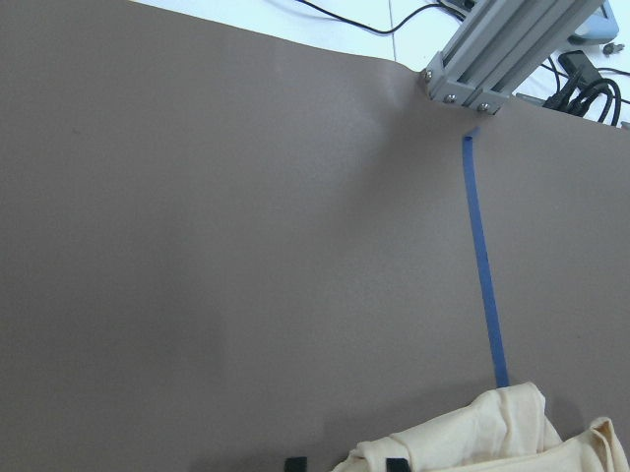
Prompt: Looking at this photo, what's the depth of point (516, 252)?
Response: About 345 mm.

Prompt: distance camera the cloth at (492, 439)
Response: About 276 mm.

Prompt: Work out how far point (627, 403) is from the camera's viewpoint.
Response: About 320 mm.

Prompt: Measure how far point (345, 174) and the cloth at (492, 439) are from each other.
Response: About 193 mm.

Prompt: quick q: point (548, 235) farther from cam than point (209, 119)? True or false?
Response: True.

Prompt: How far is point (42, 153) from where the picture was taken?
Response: About 261 mm.

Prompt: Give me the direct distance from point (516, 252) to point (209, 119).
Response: About 243 mm.

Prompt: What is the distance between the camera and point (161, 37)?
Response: About 320 mm.

